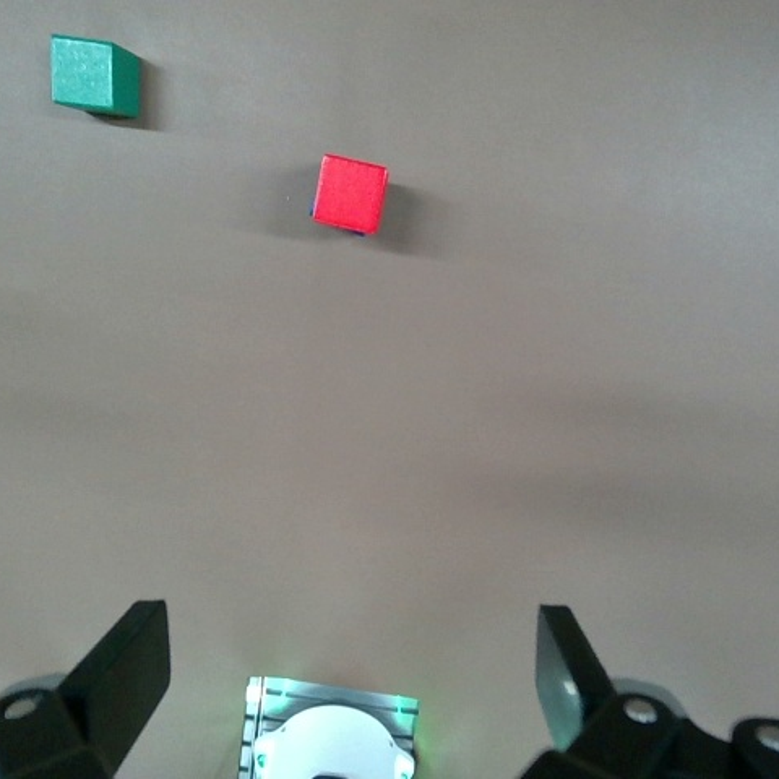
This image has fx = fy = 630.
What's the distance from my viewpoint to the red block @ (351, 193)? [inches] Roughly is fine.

Roughly 19in.

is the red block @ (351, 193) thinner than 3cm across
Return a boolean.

false

